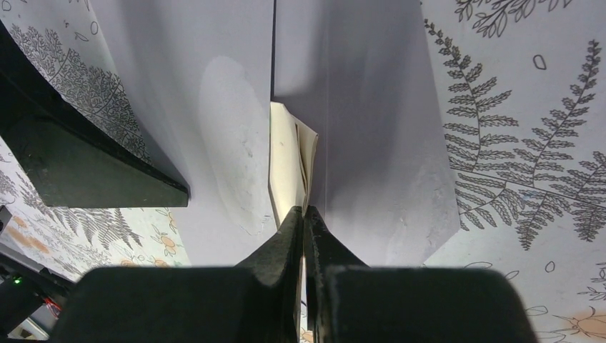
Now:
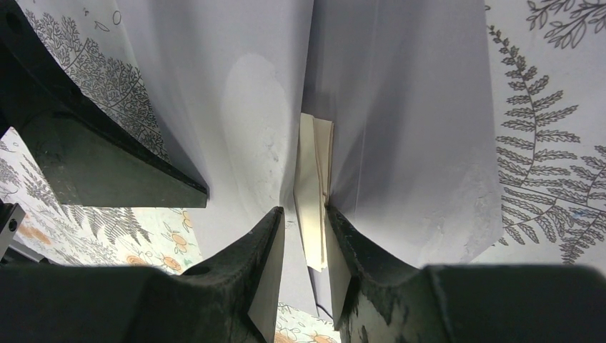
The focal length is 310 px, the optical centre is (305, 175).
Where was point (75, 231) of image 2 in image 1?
[71, 238]
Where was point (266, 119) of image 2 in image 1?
[236, 118]
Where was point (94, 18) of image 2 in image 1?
[74, 29]
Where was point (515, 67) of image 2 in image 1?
[451, 57]
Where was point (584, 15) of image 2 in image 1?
[503, 6]
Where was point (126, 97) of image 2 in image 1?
[108, 103]
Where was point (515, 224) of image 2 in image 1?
[473, 208]
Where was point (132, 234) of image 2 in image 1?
[124, 238]
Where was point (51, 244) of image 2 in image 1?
[49, 253]
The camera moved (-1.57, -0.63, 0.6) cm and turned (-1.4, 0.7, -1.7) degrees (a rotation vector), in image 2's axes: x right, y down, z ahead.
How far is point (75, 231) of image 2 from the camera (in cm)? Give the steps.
Same point in image 1: (71, 238)
Lens distortion: small
Without the rotation = (71, 238) rotated by (1.4, -0.7, 1.7) degrees = (64, 224)
Shift in x = 64 - 75 = -11 px
Pixels from centre = 64 - 305 = -241 px
Depth = (focal length · move right - pixels from centre · move ahead) / shift = (310 · (-1.57) - (-241) · 0.6) / (-11) = (-486.7 - (-144.6)) / (-11) = -342.1 / (-11) = 31.1 cm
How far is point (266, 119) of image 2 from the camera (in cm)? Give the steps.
Same point in image 1: (236, 118)
Lens distortion: small
Without the rotation = (236, 118) rotated by (1.4, -0.7, 1.7) degrees = (234, 108)
Shift in x = 234 - 266 = -32 px
Pixels from centre = 234 - 305 = -71 px
Depth = (focal length · move right - pixels from centre · move ahead) / shift = (310 · (-1.57) - (-71) · 0.6) / (-32) = (-486.7 - (-42.6)) / (-32) = -444.1 / (-32) = 13.9 cm
